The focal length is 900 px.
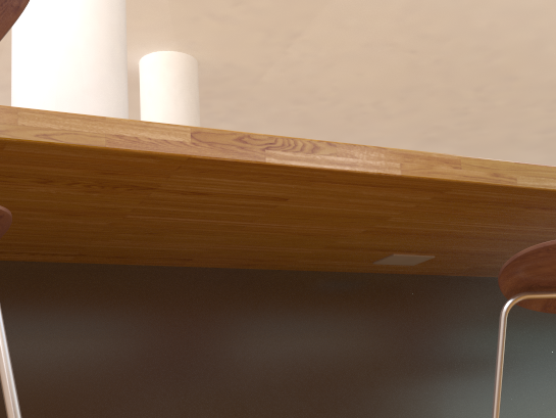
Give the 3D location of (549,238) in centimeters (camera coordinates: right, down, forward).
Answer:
(61, 7, 200)

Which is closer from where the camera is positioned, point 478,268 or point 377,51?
point 478,268

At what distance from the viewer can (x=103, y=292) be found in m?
1.96

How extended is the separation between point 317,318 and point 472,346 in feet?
1.51

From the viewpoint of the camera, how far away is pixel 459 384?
7.52 ft

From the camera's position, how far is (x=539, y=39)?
6.71m

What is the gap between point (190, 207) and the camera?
159cm

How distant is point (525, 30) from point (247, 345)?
5.13 m

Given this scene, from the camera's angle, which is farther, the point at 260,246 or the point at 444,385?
the point at 444,385

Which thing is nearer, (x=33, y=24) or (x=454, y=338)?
(x=454, y=338)

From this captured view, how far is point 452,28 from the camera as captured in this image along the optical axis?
6504mm

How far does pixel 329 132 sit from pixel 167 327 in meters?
6.30

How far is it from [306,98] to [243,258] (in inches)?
220

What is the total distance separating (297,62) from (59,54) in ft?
12.3

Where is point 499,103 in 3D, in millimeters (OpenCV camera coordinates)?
(1908, -905, 7757)

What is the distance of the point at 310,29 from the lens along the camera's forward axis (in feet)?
21.1

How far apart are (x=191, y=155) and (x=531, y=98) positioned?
6811 millimetres

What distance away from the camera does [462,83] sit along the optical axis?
24.1 feet

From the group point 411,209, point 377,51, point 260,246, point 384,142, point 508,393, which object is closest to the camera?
point 411,209

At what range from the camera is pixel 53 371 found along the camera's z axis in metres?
1.88

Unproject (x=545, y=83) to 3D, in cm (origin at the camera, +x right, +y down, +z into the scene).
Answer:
(221, -104, 742)

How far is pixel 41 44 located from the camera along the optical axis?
334cm

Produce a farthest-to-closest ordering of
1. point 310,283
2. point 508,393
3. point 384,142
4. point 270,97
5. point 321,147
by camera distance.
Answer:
point 384,142, point 270,97, point 508,393, point 310,283, point 321,147
